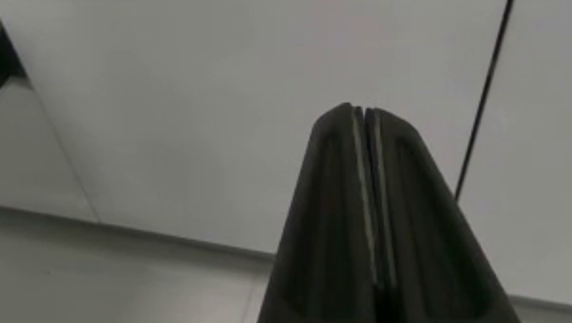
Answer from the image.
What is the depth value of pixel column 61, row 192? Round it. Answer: 0.73 m
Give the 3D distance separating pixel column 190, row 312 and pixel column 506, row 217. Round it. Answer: 0.40 m
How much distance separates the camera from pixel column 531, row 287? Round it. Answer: 0.72 m
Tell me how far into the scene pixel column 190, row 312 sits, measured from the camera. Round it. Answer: 0.78 m
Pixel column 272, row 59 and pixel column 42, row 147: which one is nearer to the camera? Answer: pixel column 272, row 59
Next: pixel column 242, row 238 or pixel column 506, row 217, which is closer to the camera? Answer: pixel column 506, row 217
